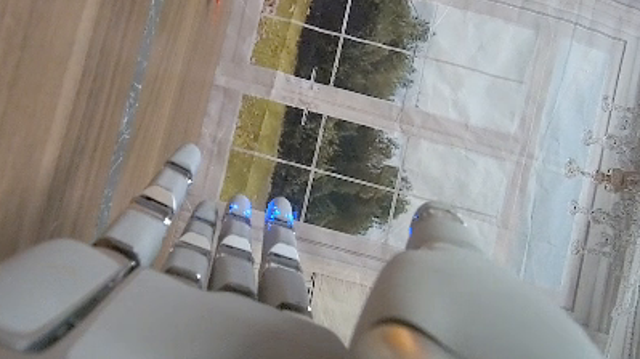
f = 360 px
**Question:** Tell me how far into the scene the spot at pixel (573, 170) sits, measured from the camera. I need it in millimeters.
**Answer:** 606 millimeters

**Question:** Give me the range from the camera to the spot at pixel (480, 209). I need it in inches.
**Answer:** 22.6 inches

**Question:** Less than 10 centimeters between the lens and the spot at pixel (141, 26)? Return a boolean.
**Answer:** false

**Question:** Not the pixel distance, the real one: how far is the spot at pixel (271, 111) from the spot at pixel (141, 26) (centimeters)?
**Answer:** 29.2 centimeters

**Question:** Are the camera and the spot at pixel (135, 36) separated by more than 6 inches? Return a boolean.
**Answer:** true

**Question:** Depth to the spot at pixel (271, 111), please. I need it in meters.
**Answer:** 0.530 meters

